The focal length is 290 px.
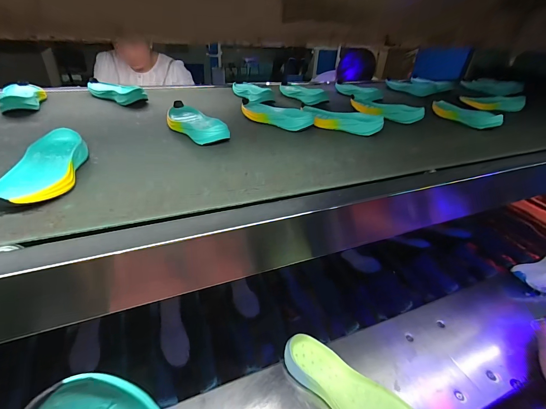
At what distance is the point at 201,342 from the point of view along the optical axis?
72.4cm

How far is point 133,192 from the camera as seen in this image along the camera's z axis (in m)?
0.442

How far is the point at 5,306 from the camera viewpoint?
53.6 cm

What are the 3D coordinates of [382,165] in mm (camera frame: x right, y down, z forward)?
(213, -75, 569)

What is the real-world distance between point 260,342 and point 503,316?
0.652 m

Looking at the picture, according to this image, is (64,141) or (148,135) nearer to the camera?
(64,141)

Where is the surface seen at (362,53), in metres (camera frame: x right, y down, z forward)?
(0.410, -0.691, 1.338)

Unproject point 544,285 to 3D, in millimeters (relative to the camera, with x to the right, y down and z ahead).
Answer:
(775, 232, 836)

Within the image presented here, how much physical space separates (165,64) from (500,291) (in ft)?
5.498

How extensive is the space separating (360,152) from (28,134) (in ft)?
2.236

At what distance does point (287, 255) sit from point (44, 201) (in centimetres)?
58.4

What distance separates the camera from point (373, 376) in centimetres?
65.5

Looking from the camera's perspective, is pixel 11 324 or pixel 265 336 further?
pixel 265 336

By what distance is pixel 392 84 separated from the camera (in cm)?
121.3

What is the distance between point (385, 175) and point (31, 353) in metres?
0.872

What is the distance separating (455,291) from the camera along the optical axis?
3.119 feet

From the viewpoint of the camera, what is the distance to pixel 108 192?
436 mm

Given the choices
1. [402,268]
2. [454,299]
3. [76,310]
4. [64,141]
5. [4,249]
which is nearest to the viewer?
[4,249]

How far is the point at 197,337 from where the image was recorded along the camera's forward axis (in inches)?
28.66

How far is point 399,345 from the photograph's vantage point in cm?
71.0

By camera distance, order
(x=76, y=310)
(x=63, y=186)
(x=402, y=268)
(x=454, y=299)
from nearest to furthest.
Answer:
1. (x=63, y=186)
2. (x=76, y=310)
3. (x=454, y=299)
4. (x=402, y=268)

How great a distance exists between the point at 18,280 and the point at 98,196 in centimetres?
29.1
